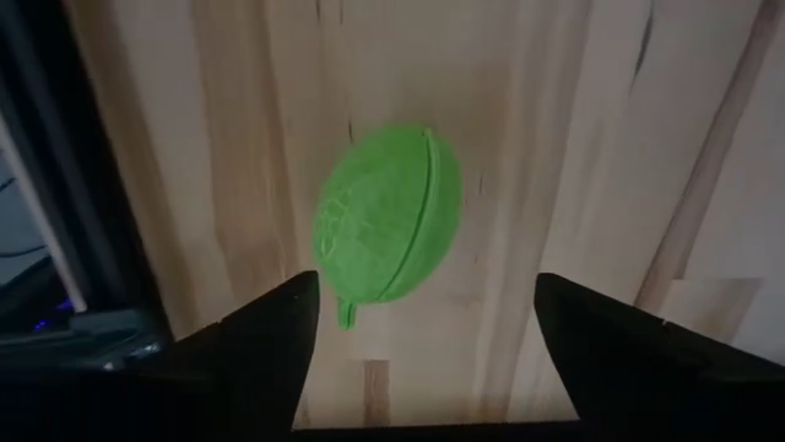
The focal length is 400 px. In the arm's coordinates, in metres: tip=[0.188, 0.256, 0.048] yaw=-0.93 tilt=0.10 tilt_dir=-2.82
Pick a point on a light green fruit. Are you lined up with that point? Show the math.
Light green fruit: at (386, 211)
Spot straight below the gripper: (428, 255)
Offset right in the image ≈ -0.013 m
Offset up in the image ≈ 0.014 m
Image right, in the arm's axes = (cos(yaw), sin(yaw)) = (cos(-0.93), sin(-0.93)) = (0.598, -0.802)
Image up, in the arm's axes = (-sin(yaw), cos(yaw)) = (0.802, 0.598)
Move = offset right × image right + offset up × image up = -0.013 × (0.598, -0.802) + 0.014 × (0.802, 0.598) = (0.003, 0.019) m
New position = tip + move = (0.188, 0.256) + (0.003, 0.019) = (0.191, 0.275) m
Length of the move = √(0.003² + 0.019²) = 0.019 m
Lined up (within 0.02 m)? 0.019 < 0.02, so yes
